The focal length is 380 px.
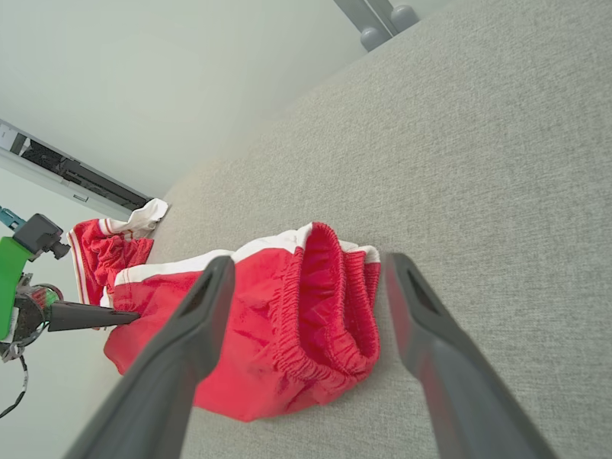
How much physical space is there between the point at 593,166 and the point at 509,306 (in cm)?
8.4

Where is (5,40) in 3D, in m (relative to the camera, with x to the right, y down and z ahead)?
(-0.714, -0.452, 0.849)

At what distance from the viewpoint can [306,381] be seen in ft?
0.726

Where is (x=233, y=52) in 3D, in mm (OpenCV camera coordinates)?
(-157, -384, 809)

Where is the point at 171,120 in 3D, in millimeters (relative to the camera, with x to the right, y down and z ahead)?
(-371, -298, 1019)

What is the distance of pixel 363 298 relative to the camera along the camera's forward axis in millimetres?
240

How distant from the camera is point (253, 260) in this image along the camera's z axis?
0.292m

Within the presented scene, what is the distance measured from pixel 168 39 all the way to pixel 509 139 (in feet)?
2.593

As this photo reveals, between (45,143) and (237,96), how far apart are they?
0.729 meters

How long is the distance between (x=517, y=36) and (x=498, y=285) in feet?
0.616

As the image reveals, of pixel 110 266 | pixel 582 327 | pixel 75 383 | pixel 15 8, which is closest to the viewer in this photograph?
pixel 582 327

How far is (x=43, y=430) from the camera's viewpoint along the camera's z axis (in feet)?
2.874

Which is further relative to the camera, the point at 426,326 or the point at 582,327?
the point at 582,327

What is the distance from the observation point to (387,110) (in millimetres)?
333

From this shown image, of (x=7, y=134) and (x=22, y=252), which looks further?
(x=7, y=134)

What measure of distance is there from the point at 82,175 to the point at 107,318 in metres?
1.107

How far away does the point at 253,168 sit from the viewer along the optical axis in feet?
1.557

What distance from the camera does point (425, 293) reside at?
91mm

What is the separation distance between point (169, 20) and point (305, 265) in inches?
29.03

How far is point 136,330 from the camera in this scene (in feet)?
1.370

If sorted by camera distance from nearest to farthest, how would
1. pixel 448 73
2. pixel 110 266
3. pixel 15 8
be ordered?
pixel 448 73 → pixel 110 266 → pixel 15 8

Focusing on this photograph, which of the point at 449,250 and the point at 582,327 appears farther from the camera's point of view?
the point at 449,250

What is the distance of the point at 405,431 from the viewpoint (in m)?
0.208
